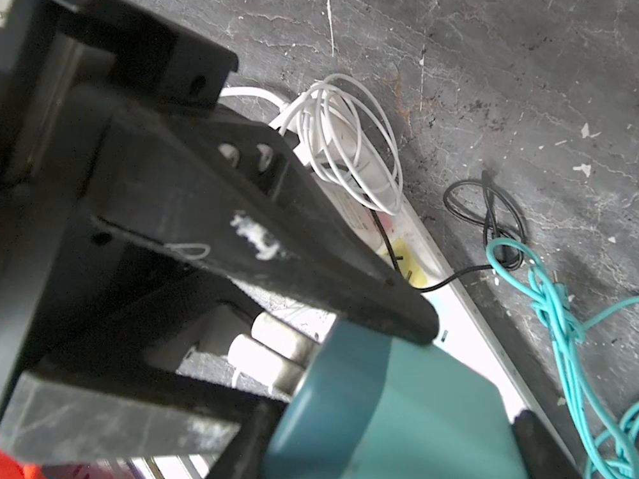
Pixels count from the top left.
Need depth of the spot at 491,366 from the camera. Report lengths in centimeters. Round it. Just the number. 26
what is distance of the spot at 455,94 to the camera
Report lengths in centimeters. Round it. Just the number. 30
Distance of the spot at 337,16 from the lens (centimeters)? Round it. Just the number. 34
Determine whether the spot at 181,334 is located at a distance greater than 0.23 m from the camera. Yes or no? no
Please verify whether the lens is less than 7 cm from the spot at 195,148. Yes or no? no
